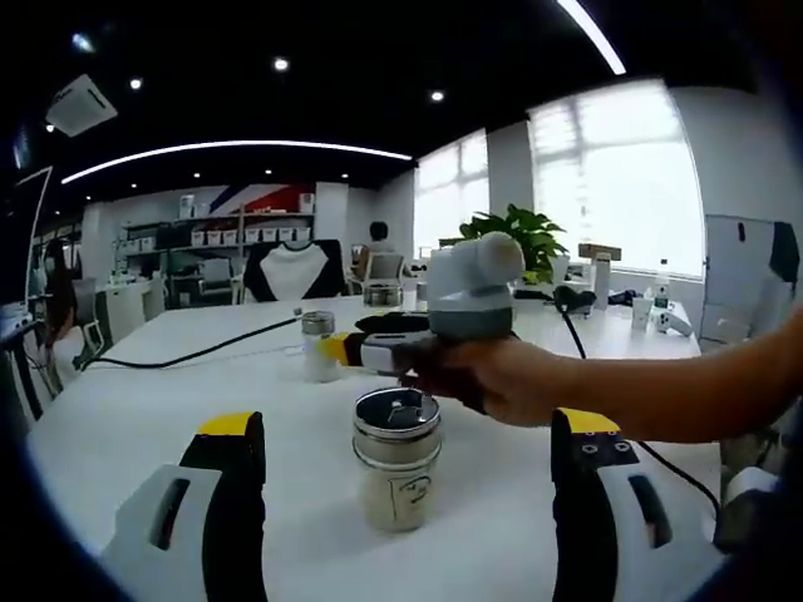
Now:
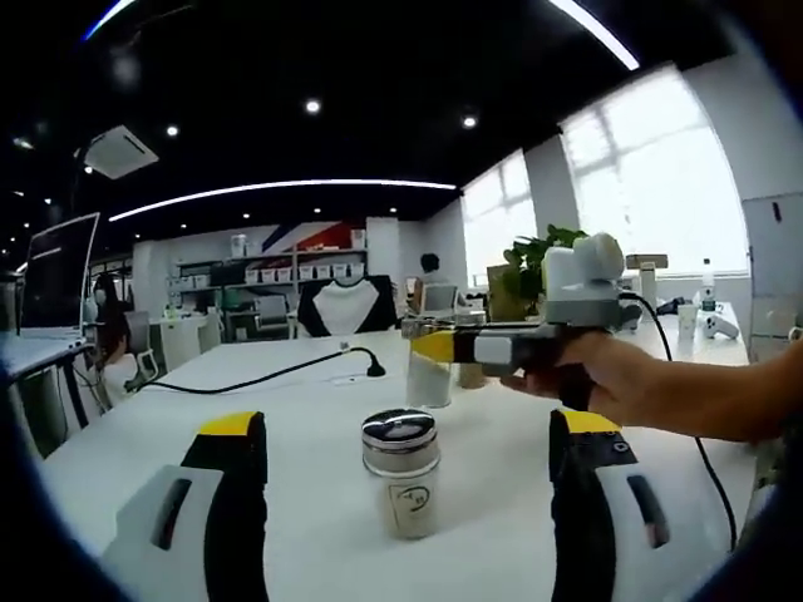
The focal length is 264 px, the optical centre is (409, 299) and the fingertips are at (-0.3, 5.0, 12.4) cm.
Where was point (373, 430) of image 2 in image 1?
[369, 416]
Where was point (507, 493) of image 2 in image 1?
[488, 477]
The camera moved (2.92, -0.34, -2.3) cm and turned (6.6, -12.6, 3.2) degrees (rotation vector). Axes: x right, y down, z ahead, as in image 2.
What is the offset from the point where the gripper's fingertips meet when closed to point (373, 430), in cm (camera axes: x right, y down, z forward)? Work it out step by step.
In image 1: (369, 416)
Lens distortion: small
With the camera's turn undone = (369, 416) rotated by (-6.6, 12.6, -3.2) degrees = (435, 454)
Disparity in x = 435 - 373 = 62 px
Pixels from centre = 435 - 409 = 26 px
Depth = (focal length * move right - pixels from centre * move ahead) / disparity = (264 * 2.92 - 26 * (-2.3)) / 62 = (770.88 - (-59.8)) / 62 = 830.68 / 62 = 13.4 cm
Right of the camera ≈ -2.0 cm
Down from the camera ≈ 7.4 cm
Offset = (right, down, depth) - fingertips = (-2.0, 7.4, 13.4) - (-0.3, 5.0, 12.4) = (-1.7, 2.4, 1.0) cm
Between the fingers? no
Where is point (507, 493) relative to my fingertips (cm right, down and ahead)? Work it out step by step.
In image 1: (488, 477)
Lens distortion: significant, but it mostly cancels in the depth
With the camera's turn undone = (488, 477) rotated by (-6.6, 12.6, -3.2) degrees = (582, 541)
Disparity in x = 582 - 507 = 75 px
Pixels from centre = 582 - 409 = 173 px
Depth = (focal length * move right - pixels from centre * move ahead) / disparity = (264 * 2.92 - 173 * (-2.3)) / 75 = (770.88 - (-397.9)) / 75 = 1168.78 / 75 = 15.6 cm
Right of the camera ≈ 7.7 cm
Down from the camera ≈ 15.4 cm
Offset = (right, down, depth) - fingertips = (7.7, 15.4, 15.6) - (-0.3, 5.0, 12.4) = (8.0, 10.4, 3.2) cm
Between the fingers? no
